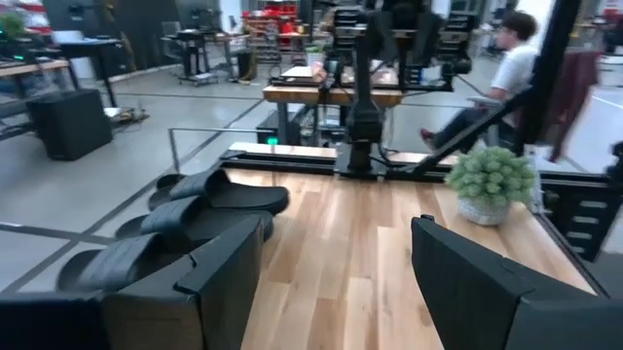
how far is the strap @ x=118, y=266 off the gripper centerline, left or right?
0.245 m to the left.

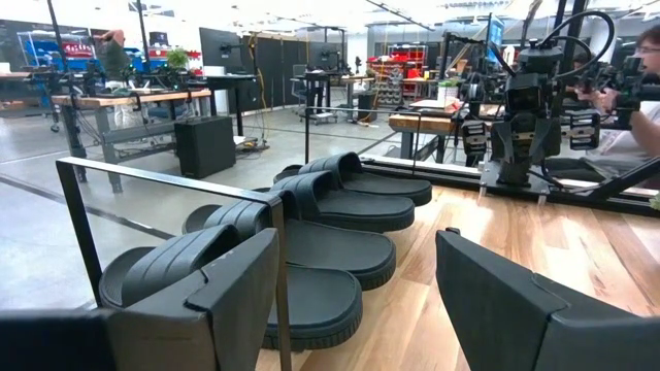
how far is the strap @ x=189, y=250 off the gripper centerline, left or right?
0.129 m to the left.

